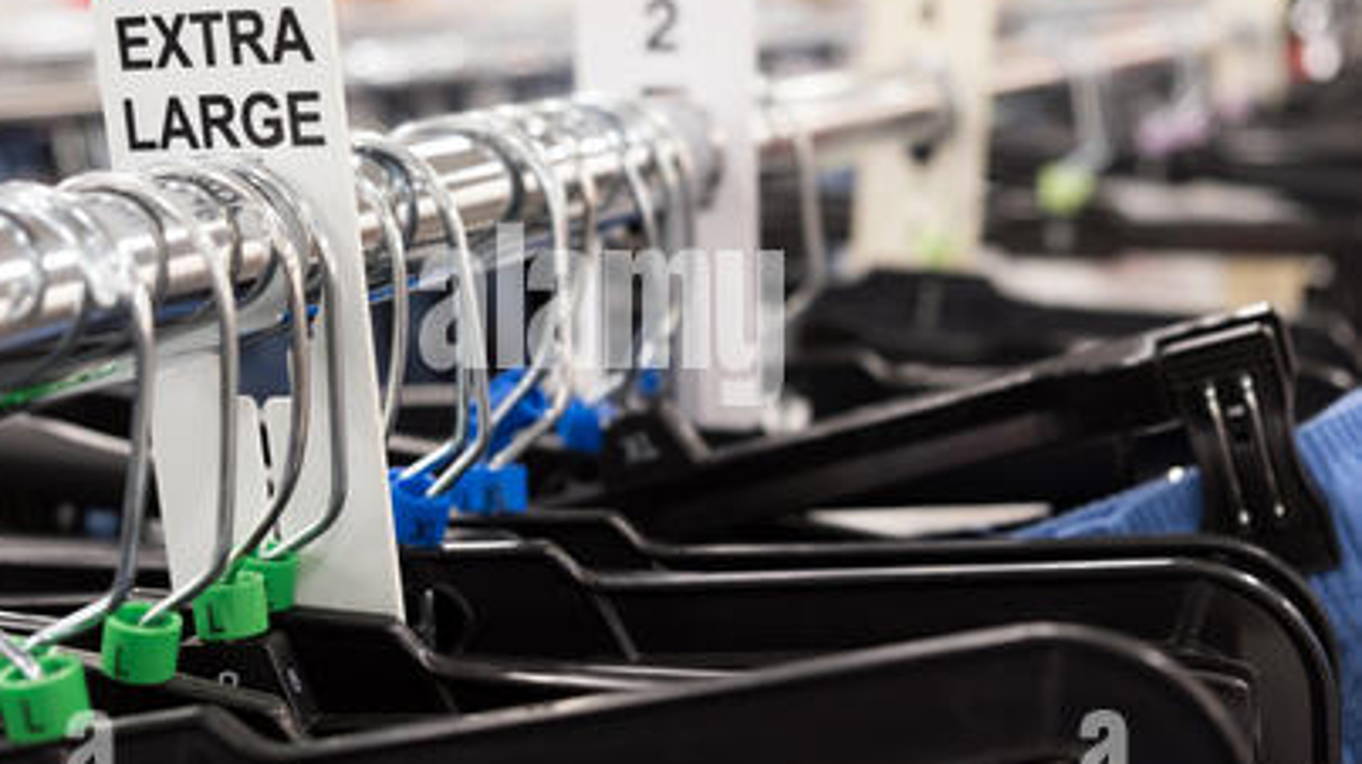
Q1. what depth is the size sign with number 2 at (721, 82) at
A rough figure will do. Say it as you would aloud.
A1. eighty-five centimetres

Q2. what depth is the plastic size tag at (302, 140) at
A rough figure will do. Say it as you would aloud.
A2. sixty-one centimetres

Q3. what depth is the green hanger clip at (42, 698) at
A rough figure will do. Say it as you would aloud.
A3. fifty-five centimetres

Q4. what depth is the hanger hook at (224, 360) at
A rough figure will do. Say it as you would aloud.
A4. fifty-seven centimetres

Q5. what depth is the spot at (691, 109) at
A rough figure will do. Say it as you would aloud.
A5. eighty-four centimetres

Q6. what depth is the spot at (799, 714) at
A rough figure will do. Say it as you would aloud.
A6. fifty-two centimetres

